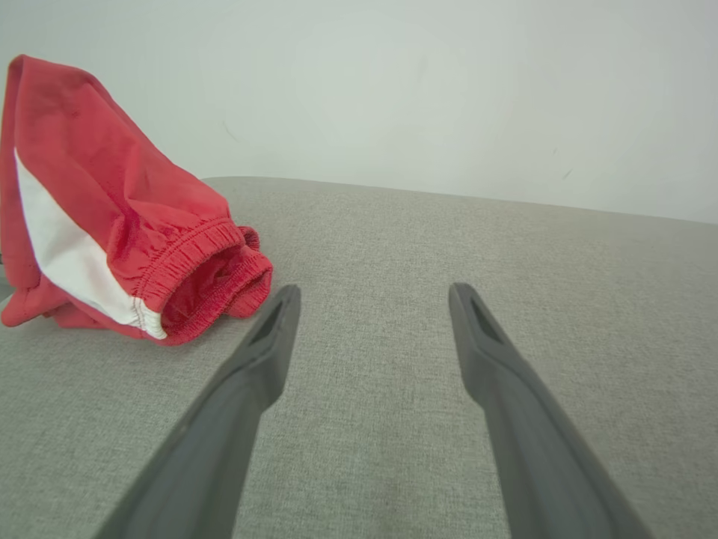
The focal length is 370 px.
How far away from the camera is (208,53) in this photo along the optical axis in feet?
1.92

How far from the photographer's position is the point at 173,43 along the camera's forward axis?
0.58 metres

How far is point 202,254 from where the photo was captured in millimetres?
203

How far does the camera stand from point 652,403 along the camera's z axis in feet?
0.66

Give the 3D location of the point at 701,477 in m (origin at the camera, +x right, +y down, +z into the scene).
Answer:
(0.177, 0.107, 0.169)

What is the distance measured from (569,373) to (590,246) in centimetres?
18.3

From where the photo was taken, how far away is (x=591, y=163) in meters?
0.59

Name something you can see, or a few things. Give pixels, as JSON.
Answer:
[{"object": "elastic waistband", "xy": [204, 259]}]

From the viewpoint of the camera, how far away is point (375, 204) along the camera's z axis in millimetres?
415

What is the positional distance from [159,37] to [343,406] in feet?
2.17

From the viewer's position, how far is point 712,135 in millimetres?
540

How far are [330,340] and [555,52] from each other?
21.81 inches

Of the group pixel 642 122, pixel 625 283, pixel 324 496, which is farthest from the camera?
pixel 642 122

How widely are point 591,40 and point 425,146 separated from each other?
0.895 feet

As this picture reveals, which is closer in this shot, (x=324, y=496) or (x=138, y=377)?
(x=324, y=496)

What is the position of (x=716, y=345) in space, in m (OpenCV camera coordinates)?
(0.252, 0.053, 0.237)

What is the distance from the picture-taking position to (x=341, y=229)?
1.163 feet

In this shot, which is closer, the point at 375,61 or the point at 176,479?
the point at 176,479
